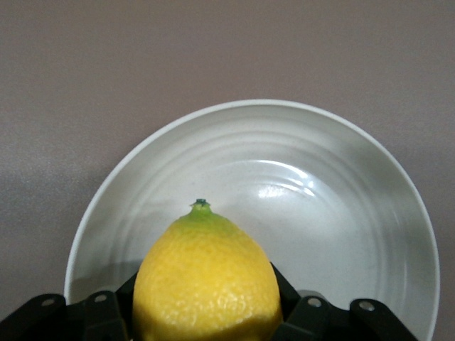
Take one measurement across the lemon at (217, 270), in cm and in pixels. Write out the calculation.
Real size ≈ 5.7 cm
Edge pixels: (138, 270), (272, 270)
Size in pixels = 272 - 138 = 134 px
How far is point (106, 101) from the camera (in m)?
0.154
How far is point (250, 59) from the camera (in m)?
0.165
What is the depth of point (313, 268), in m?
0.160
